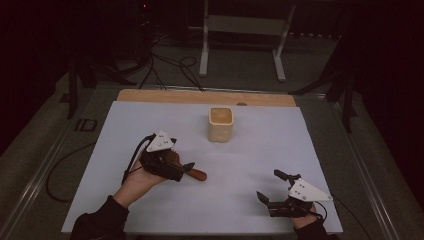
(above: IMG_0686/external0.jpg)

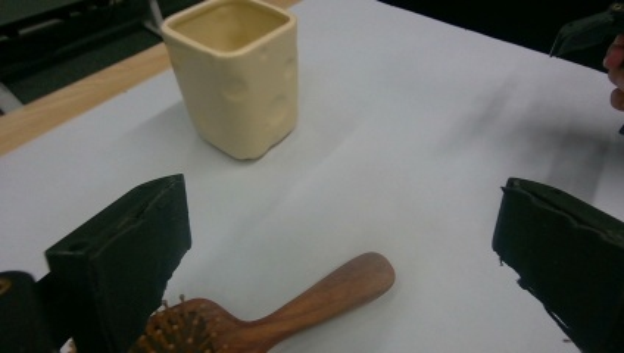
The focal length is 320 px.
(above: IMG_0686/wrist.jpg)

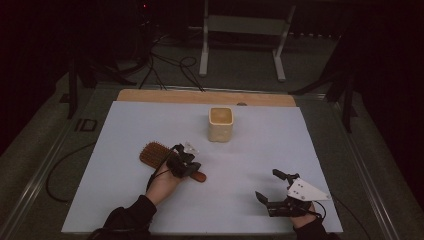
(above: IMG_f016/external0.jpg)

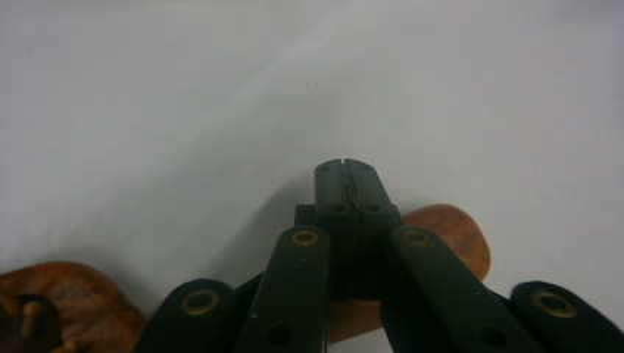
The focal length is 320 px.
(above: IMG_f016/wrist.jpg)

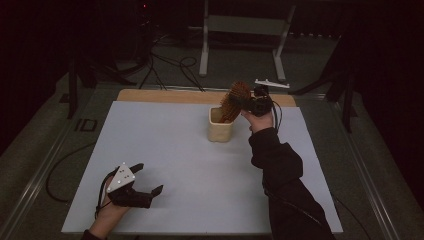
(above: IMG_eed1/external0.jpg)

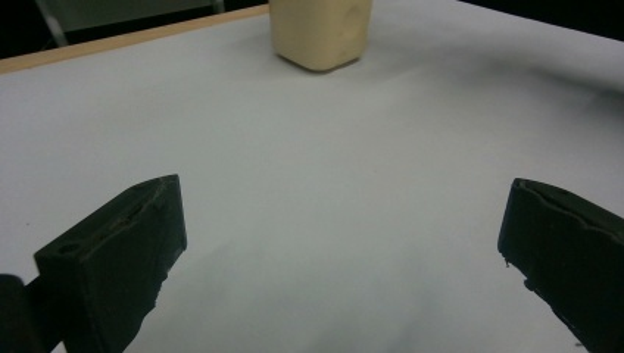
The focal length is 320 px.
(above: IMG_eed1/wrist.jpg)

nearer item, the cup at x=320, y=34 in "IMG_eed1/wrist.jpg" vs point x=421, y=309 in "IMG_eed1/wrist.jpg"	point x=421, y=309 in "IMG_eed1/wrist.jpg"
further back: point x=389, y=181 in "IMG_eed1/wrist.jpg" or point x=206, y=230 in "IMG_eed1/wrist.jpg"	point x=389, y=181 in "IMG_eed1/wrist.jpg"
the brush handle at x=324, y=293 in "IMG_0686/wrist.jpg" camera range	206 millimetres
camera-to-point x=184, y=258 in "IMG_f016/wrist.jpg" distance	111 millimetres
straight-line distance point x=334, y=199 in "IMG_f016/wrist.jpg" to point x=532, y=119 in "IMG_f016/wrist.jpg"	115 millimetres
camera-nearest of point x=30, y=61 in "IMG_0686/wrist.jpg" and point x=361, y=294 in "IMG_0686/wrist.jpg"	point x=361, y=294 in "IMG_0686/wrist.jpg"
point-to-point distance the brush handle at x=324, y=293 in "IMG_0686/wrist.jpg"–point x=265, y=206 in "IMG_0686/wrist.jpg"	94 millimetres
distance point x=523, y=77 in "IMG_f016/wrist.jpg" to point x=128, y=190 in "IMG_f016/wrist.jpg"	179 millimetres
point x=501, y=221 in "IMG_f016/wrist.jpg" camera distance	125 millimetres
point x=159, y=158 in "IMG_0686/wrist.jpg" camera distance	301 millimetres
